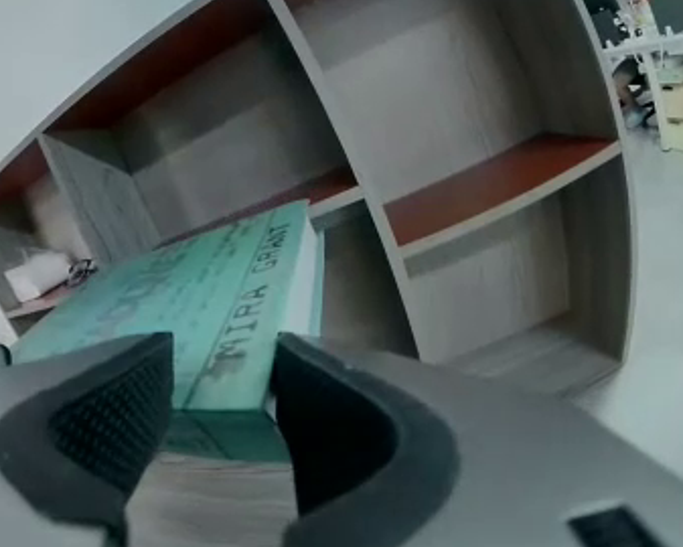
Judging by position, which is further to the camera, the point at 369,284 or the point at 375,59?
the point at 369,284

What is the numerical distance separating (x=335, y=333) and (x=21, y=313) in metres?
0.510

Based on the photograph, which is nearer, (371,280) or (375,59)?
(375,59)

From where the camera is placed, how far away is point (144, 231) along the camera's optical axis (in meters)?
0.368

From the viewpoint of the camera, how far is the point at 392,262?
0.944ft

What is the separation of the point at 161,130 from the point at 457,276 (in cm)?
45.8

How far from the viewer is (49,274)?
1.211 feet

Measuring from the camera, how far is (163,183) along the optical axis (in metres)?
0.367

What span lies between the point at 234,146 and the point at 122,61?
180 millimetres

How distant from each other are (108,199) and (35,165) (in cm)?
16.1

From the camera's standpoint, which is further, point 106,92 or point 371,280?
point 371,280

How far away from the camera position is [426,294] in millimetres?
457

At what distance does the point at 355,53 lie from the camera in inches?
12.17

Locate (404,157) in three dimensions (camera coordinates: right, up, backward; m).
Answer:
(0.083, 0.137, -0.371)

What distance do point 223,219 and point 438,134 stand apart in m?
0.296

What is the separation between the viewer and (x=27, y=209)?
0.370m

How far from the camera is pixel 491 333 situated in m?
0.495

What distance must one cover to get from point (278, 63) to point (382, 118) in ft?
0.471

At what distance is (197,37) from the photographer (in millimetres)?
223

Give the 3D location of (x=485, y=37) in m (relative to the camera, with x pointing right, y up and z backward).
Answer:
(0.198, 0.261, -0.310)

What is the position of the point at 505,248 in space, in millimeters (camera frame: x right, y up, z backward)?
(225, 25, -431)
